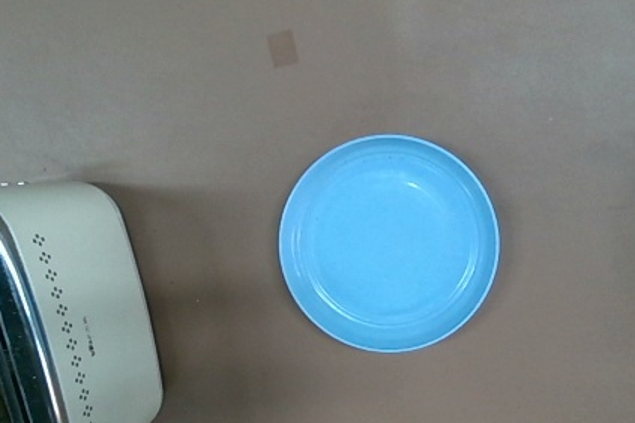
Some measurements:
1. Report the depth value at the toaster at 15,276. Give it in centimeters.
38.7 cm
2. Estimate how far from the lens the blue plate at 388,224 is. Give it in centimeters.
53.8 cm
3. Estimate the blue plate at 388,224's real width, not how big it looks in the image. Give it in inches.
7.8 in
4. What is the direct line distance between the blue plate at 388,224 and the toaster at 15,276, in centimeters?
30.0 cm
